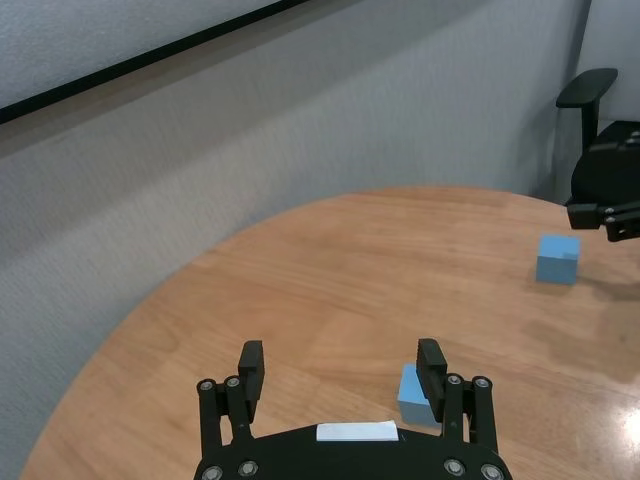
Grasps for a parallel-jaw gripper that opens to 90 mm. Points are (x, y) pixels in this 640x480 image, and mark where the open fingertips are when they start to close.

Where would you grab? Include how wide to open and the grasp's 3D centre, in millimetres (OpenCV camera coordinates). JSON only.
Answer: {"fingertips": [[524, 263], [591, 270]], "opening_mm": 51, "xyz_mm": [216, 20, 349]}

